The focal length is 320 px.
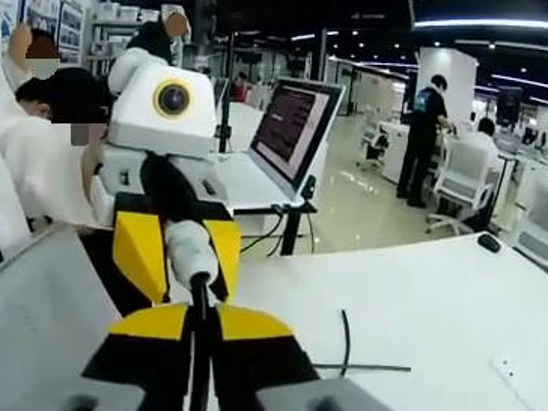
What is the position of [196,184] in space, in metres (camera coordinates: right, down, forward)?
(-0.049, -0.013, 0.199)

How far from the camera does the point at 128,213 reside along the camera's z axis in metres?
0.14

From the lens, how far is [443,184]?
263.1 centimetres

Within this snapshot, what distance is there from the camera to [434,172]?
356.0cm

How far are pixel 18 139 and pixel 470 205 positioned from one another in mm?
3072

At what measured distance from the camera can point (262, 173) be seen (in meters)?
0.78

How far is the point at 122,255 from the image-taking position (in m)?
0.14

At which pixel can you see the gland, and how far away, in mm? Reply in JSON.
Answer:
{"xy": [188, 249], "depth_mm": 133}

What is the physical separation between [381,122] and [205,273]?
4722 millimetres

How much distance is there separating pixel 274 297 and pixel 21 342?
0.46 meters

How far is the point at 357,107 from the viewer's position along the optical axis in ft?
17.63

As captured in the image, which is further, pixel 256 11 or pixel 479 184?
pixel 479 184

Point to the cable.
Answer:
[194,389]

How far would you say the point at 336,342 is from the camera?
1.632ft

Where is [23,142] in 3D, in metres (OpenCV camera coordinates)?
(-0.247, -0.058, 0.240)

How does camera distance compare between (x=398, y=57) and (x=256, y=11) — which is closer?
(x=256, y=11)

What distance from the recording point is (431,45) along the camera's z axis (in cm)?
509.6

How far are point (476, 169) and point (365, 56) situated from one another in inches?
144.26

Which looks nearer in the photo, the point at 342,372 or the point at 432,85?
the point at 342,372
